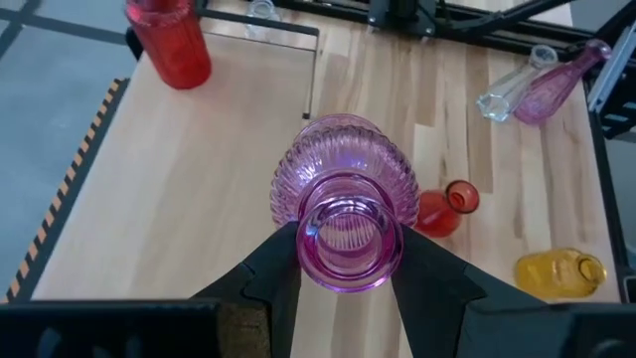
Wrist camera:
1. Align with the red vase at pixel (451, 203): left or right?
Right.
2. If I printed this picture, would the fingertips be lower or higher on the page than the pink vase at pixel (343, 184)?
Lower.
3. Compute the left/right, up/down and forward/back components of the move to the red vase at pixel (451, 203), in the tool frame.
Right: 149 millimeters; down: 103 millimeters; forward: 262 millimeters.
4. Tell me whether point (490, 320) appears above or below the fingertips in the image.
Below.
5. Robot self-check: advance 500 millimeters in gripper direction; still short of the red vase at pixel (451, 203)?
No.
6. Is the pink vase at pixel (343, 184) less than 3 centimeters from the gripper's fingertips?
Yes.
